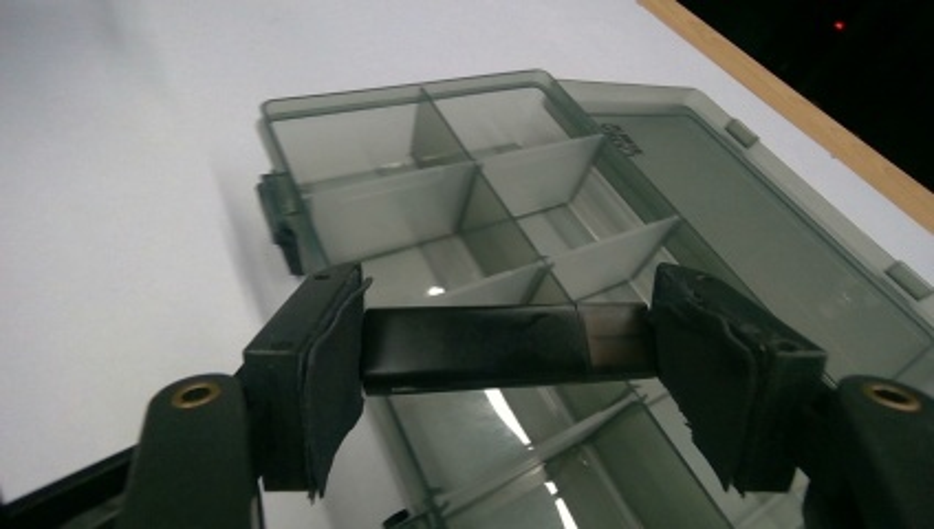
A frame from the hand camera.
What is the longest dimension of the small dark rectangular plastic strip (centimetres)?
5.3 centimeters
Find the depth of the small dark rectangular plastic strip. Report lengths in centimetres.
8.5 centimeters
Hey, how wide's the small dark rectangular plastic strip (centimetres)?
1.4 centimeters
